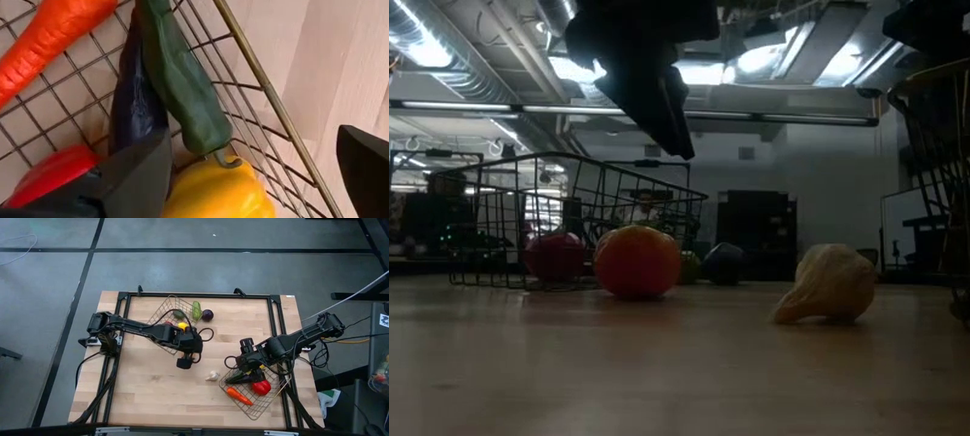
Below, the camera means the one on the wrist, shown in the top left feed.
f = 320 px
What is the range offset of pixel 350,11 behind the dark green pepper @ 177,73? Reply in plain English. How much farther pixel 350,11 is than the dark green pepper @ 177,73 from the camera: 5.6 cm.
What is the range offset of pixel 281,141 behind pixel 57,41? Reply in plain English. How much farther pixel 281,141 is than pixel 57,41 from the camera: 5.5 cm.
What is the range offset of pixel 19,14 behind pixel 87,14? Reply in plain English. How much farther pixel 19,14 is than pixel 87,14 from the camera: 3.5 cm.
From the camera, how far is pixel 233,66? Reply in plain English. Pixel 233,66 sits 26.4 cm from the camera.
